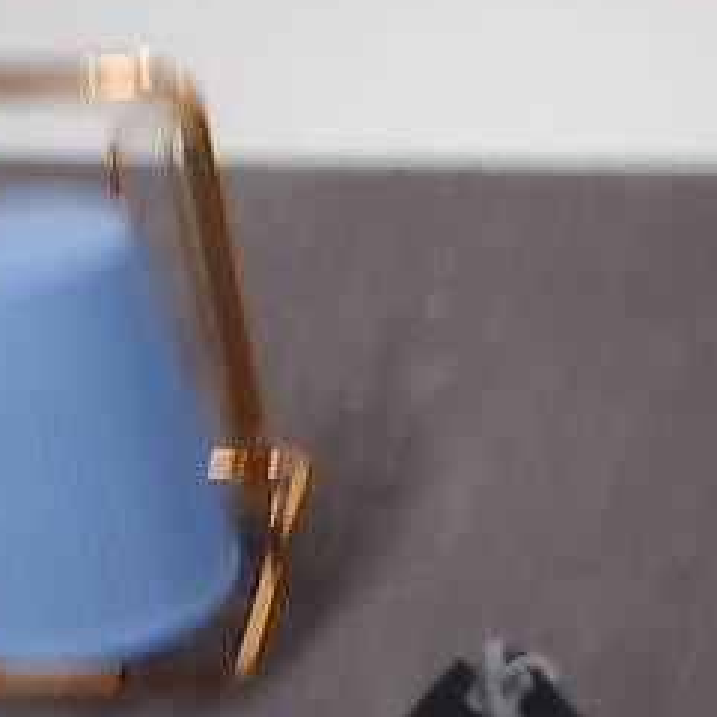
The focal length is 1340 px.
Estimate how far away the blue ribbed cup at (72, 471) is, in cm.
34.9
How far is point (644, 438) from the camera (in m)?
0.52
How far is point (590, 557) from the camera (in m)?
0.46
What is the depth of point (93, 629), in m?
0.35
